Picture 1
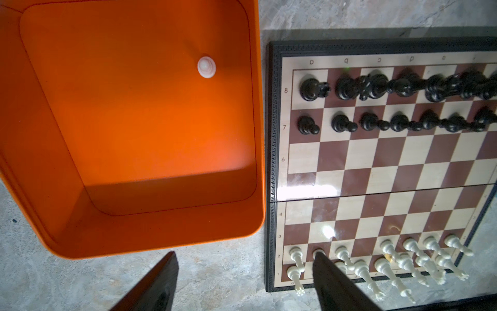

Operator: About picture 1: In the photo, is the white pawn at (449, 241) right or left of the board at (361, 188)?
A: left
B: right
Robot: B
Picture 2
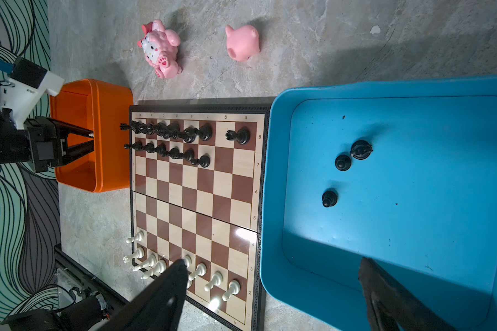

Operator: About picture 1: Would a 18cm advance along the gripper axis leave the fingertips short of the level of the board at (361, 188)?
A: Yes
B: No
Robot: B
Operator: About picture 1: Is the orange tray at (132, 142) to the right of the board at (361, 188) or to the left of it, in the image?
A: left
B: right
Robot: A
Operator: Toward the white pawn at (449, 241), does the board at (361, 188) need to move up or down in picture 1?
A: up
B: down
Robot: B
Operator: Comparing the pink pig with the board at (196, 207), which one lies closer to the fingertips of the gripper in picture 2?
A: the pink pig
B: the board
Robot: B
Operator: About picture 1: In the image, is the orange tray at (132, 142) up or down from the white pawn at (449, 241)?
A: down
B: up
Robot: B
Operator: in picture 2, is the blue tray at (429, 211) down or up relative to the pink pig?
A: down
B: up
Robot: A
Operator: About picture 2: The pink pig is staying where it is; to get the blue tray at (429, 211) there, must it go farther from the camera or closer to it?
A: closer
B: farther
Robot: B
